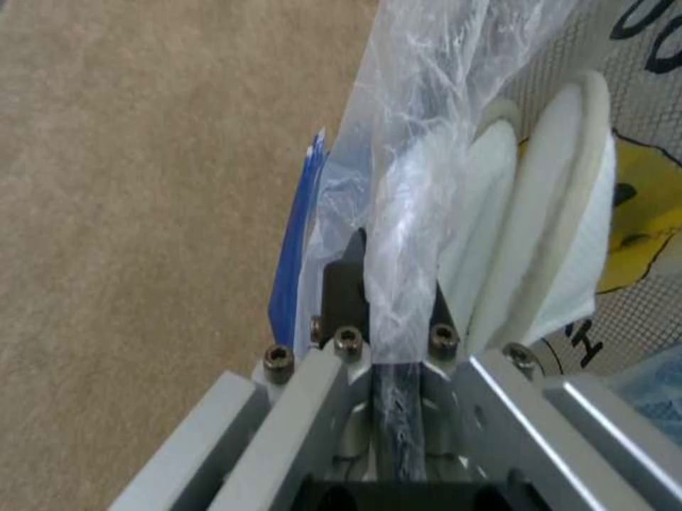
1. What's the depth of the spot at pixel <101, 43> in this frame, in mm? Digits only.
489
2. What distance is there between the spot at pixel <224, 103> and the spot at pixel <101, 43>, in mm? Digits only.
187
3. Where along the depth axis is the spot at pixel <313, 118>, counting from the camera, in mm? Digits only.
518
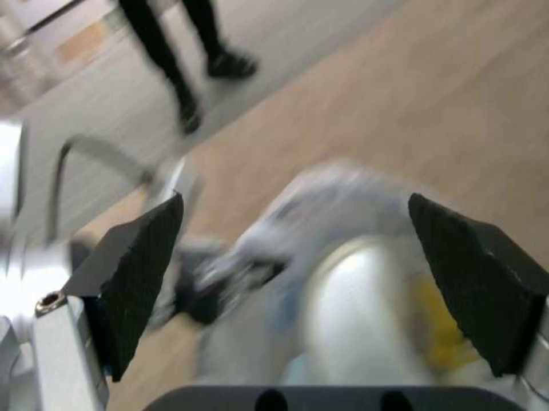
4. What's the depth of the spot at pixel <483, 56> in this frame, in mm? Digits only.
789
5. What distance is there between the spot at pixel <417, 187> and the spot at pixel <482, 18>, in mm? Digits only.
607
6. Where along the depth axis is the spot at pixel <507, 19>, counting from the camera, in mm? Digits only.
836
